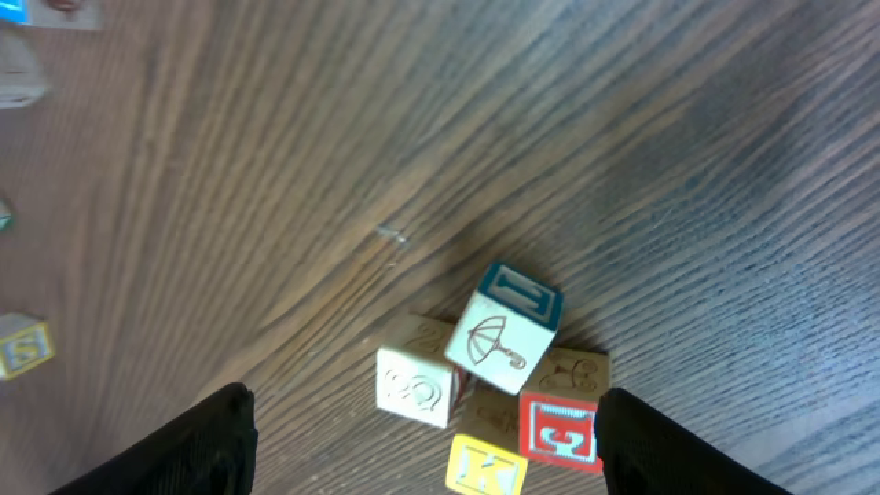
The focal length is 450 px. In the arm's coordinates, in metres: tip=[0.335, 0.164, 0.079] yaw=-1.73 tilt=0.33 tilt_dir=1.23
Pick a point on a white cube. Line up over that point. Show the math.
White cube: pixel (509, 323)
Going straight down, the gripper lands at: (498, 284)
Error right in the image ≈ 0.006 m
Error up in the image ≈ -0.010 m
Image right, in the arm's axes = (cos(yaw), sin(yaw)) = (cos(-1.73), sin(-1.73)) = (-0.159, -0.987)
Image up, in the arm's axes = (-sin(yaw), cos(yaw)) = (0.987, -0.159)
Move = error right × image right + error up × image up = 0.006 × (-0.159, -0.987) + (-0.010) × (0.987, -0.159) = (-0.011, -0.004) m
Goal = tip + move = (0.335, 0.164) + (-0.011, -0.004) = (0.324, 0.160) m
Length of the move = √((-0.011)² + (-0.004)²) = 0.012 m
Already lined up (within 0.02 m)? 0.012 < 0.02, so yes
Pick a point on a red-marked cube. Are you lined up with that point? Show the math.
Red-marked cube: pixel (569, 380)
Going straight down, the gripper lands at: (498, 284)
Error right in the image ≈ 0.027 m
Error up in the image ≈ -0.035 m
Image right, in the arm's axes = (cos(yaw), sin(yaw)) = (cos(-1.73), sin(-1.73)) = (-0.159, -0.987)
Image up, in the arm's axes = (-sin(yaw), cos(yaw)) = (0.987, -0.159)
Move = error right × image right + error up × image up = 0.027 × (-0.159, -0.987) + (-0.035) × (0.987, -0.159) = (-0.039, -0.021) m
Goal = tip + move = (0.335, 0.164) + (-0.039, -0.021) = (0.296, 0.143) m
Length of the move = √((-0.039)² + (-0.021)²) = 0.044 m
Lined up (within 0.02 m)? 0.044 ≥ 0.02, so no
